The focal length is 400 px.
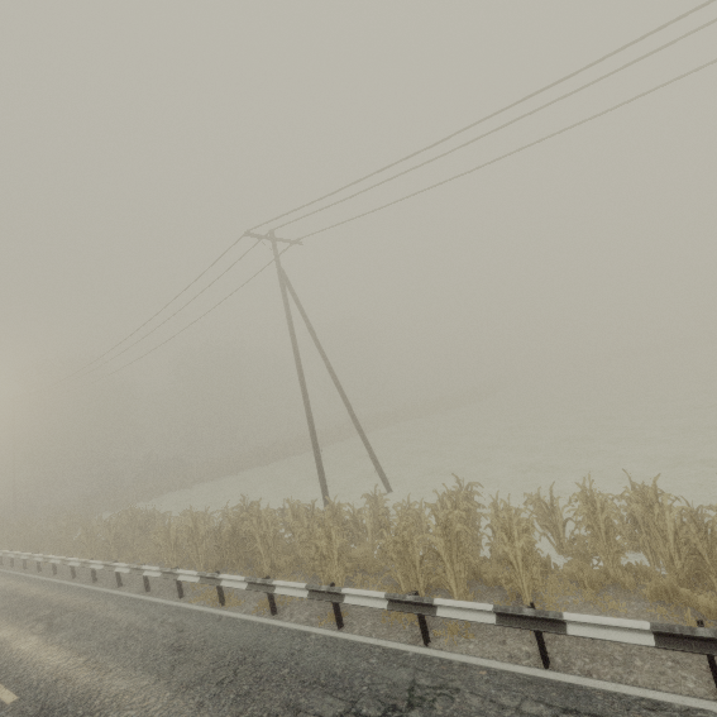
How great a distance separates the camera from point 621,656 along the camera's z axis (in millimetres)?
6025

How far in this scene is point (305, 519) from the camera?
12.4m

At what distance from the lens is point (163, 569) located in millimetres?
11704

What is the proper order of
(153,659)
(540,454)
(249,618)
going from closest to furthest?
1. (153,659)
2. (249,618)
3. (540,454)

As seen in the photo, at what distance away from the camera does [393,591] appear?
9.17 m

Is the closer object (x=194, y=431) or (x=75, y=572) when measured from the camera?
(x=75, y=572)

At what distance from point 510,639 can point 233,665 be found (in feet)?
16.5

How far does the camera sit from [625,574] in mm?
7823

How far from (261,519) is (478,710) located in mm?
8289

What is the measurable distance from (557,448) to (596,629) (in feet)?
58.5

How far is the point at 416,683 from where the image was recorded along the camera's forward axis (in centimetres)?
612

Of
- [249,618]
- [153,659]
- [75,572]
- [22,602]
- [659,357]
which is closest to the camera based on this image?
[153,659]

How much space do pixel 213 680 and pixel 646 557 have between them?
28.8 ft

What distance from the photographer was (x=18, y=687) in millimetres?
8419

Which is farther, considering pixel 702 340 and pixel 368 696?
pixel 702 340

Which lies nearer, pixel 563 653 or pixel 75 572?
pixel 563 653
